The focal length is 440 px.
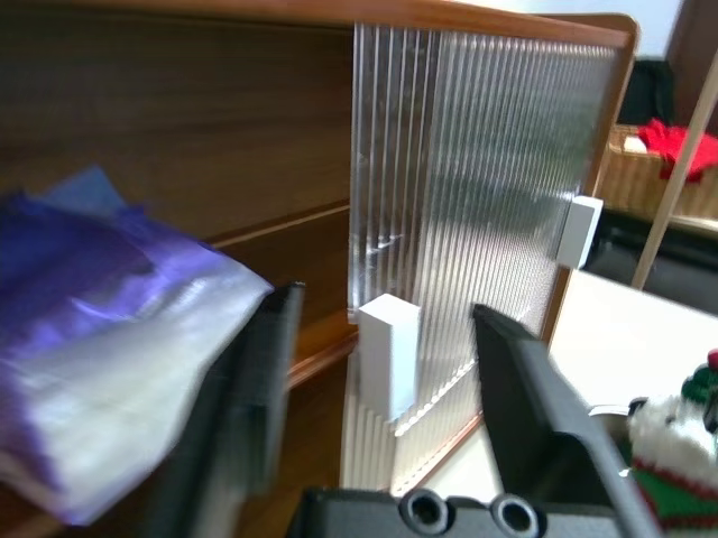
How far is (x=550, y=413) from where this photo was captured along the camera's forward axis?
7.7 centimetres

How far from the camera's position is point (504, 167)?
0.25 meters

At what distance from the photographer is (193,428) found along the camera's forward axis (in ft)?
0.24

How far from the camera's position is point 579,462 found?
7.3 centimetres

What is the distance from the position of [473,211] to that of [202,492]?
21.2 centimetres

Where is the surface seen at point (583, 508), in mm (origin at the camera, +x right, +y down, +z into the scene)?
(33, 35, 64)

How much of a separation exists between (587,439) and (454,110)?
0.556 feet

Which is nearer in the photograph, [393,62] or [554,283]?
[393,62]

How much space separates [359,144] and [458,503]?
0.14 m

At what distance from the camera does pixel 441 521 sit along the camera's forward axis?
6.0 centimetres

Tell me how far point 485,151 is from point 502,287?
106mm

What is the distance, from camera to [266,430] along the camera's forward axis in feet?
0.26

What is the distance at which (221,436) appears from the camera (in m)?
0.07

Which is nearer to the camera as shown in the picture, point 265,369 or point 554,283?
point 265,369

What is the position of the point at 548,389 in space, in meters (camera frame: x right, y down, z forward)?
(0.035, 0.022, 0.081)

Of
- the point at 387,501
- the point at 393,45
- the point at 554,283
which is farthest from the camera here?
the point at 554,283

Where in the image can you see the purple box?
(101,336)

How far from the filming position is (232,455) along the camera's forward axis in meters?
0.07
